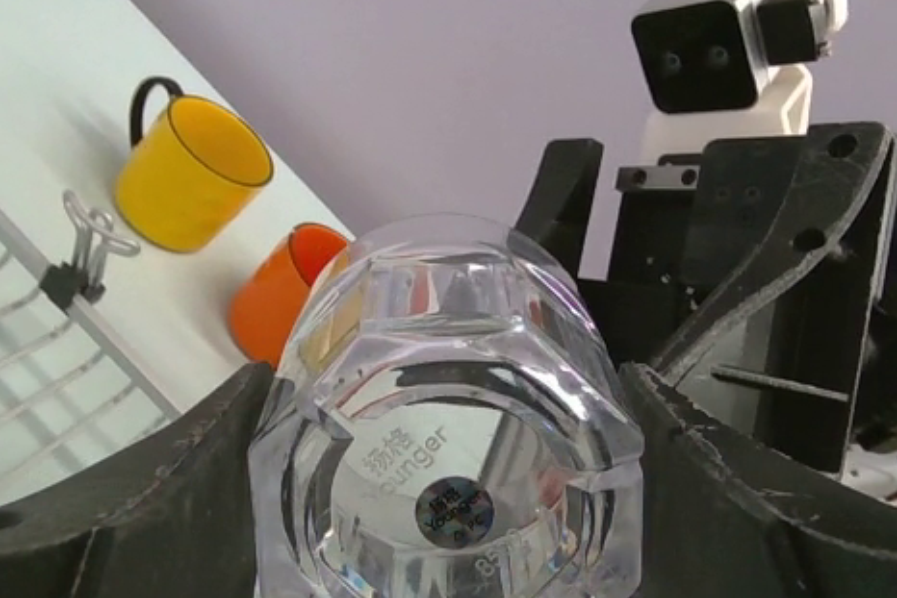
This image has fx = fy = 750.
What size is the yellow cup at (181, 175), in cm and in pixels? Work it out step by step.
True size ~ 11.4 cm
Opposite edges: (147, 239), (218, 107)
Apparent size = sqrt((218 - 147)**2 + (239 - 107)**2) = 150 px
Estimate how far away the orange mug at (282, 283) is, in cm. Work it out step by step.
True size ~ 10.8 cm
Opposite edges: (244, 350), (317, 223)
Apparent size = sqrt((317 - 244)**2 + (350 - 223)**2) = 146 px
Distance = focal length * true size / apparent size = 750 * 10.8 / 146 = 55.5 cm
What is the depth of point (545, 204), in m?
0.268
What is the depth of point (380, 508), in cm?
12.0
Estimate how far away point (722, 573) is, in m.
0.085
